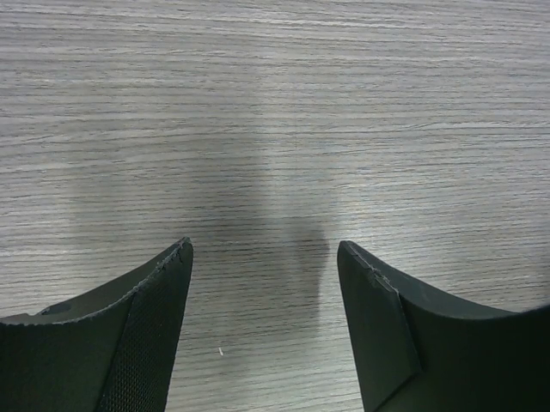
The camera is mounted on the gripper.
Would you say the spot at pixel (x=533, y=82) is behind the spot at pixel (x=163, y=318), depth-wise, from the camera's view? True or false?
True

Say the depth of the spot at pixel (x=498, y=319).
Seen from the camera, the spot at pixel (x=498, y=319) lies at a depth of 4.8cm.

Is it the case that the spot at pixel (x=531, y=336) is closer to the camera than the spot at pixel (x=404, y=39)? True or false?
True

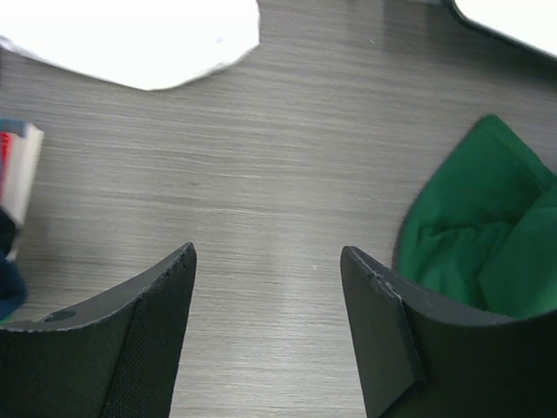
Say the depth of the spot at pixel (x=270, y=396).
Seen from the camera, the spot at pixel (x=270, y=396) lies at a depth of 32.0cm.

